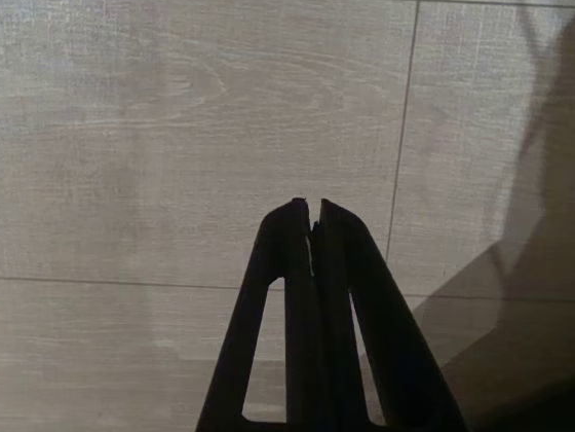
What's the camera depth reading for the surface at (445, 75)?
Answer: Its depth is about 42.5 centimetres.
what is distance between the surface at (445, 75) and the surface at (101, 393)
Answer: ~33.5 centimetres
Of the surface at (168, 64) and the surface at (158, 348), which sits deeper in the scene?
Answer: My answer is the surface at (158, 348).
